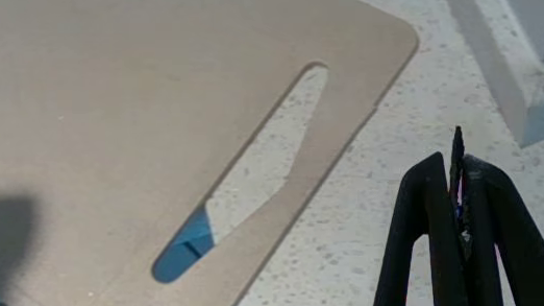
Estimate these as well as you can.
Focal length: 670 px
line length the spot at pixel (296,258) to the cutting board @ (36,83):
18.7 centimeters.
the cutting board @ (36,83) distance from lens:
41.6 centimeters.
the spot at pixel (197,302) range from camera:
33.7 centimeters.
the spot at pixel (30,148) z distance from camera:
39.6 centimeters.
